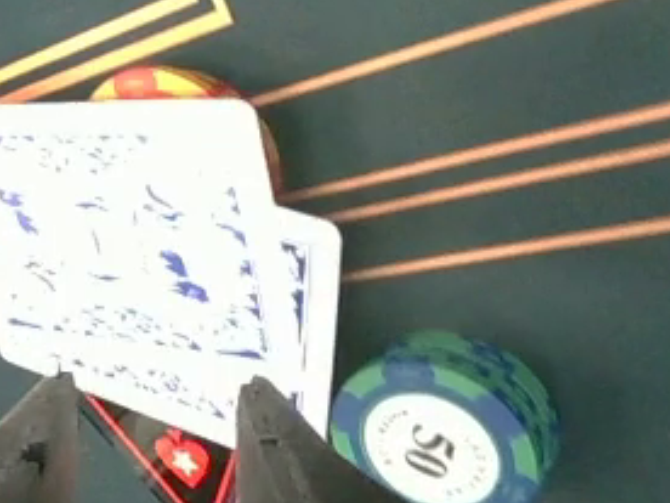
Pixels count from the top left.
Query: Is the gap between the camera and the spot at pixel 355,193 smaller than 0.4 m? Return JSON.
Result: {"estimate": true}
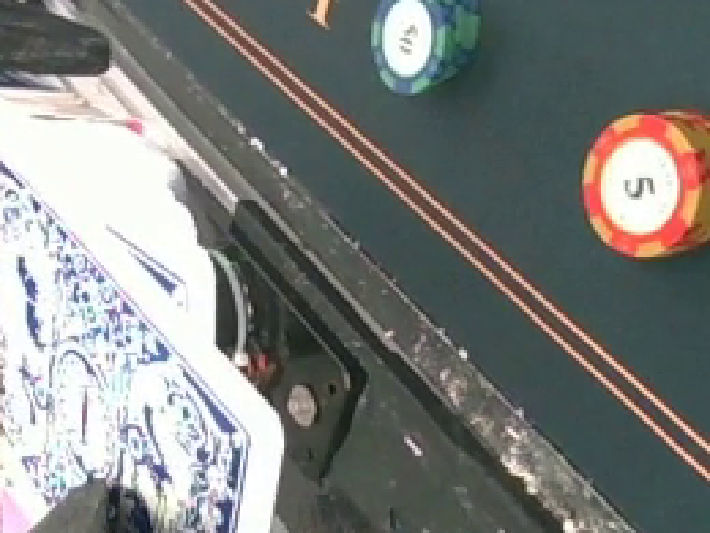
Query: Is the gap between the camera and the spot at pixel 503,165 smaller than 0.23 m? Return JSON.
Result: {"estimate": false}
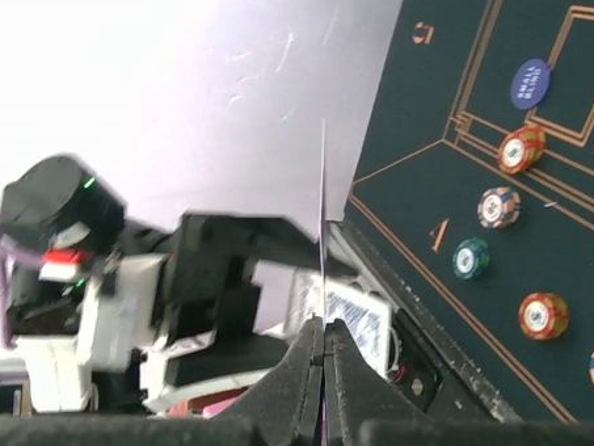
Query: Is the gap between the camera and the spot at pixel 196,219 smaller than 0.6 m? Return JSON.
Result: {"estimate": true}
